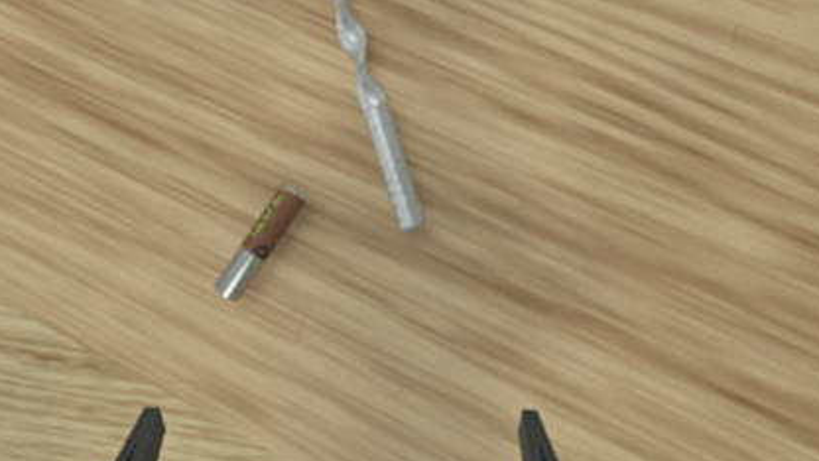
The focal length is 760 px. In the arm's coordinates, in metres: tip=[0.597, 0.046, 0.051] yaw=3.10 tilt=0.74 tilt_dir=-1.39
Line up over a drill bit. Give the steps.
Drill bit: pixel (373, 105)
Going straight down, the gripper lands at: (428, 360)
Offset right in the picture ≈ -0.019 m
Offset up in the picture ≈ 0.086 m
Picture right, in the arm's axes = (cos(yaw), sin(yaw)) = (cos(3.10), sin(3.10)) = (-0.999, 0.042)
Picture up, in the arm's axes = (-sin(yaw), cos(yaw)) = (-0.042, -0.999)
Move = offset right × picture right + offset up × picture up = -0.019 × (-0.999, 0.042) + 0.086 × (-0.042, -0.999) = (0.015, -0.087) m
Goal = tip + move = (0.597, 0.046) + (0.015, -0.087) = (0.612, -0.041) m
Distance to move = √(0.015² + (-0.087)²) = 0.088 m
Lined up before the move (within 0.02 m)? 0.088 ≥ 0.02, so no
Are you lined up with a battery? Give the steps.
Battery: pixel (258, 243)
Going straight down, the gripper lands at: (428, 360)
Offset right in the picture ≈ -0.058 m
Offset up in the picture ≈ 0.040 m
Picture right, in the arm's axes = (cos(yaw), sin(yaw)) = (cos(3.10), sin(3.10)) = (-0.999, 0.042)
Picture up, in the arm's axes = (-sin(yaw), cos(yaw)) = (-0.042, -0.999)
Move = offset right × picture right + offset up × picture up = -0.058 × (-0.999, 0.042) + 0.040 × (-0.042, -0.999) = (0.056, -0.042) m
Goal = tip + move = (0.597, 0.046) + (0.056, -0.042) = (0.653, 0.004) m
Distance to move = √(0.056² + (-0.042)²) = 0.070 m
Lined up (within 0.02 m)? 0.070 ≥ 0.02, so no
